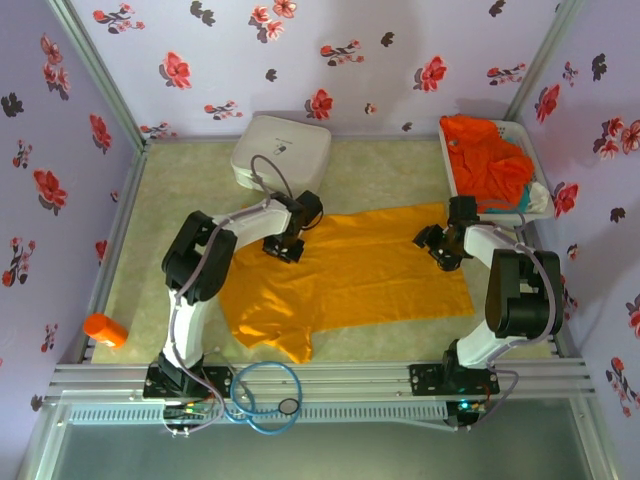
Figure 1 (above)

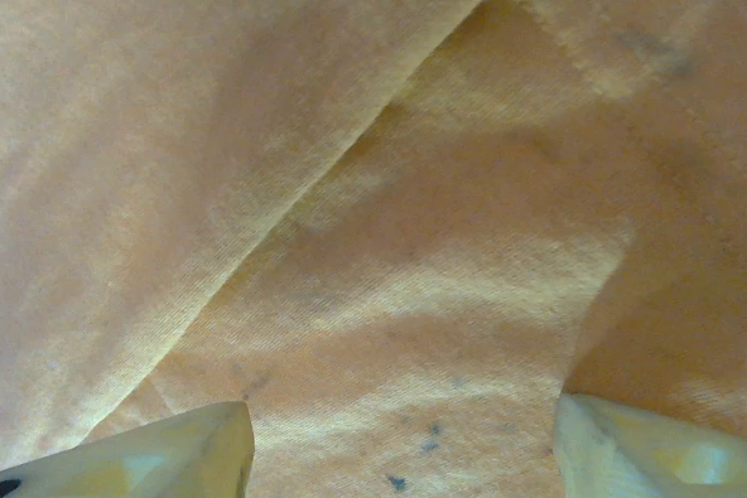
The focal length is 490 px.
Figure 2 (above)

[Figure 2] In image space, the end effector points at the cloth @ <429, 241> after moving up.
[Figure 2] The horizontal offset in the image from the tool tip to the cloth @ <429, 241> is 0.5 centimetres to the right.
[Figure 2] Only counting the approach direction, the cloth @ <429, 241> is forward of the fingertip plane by 1.5 centimetres.
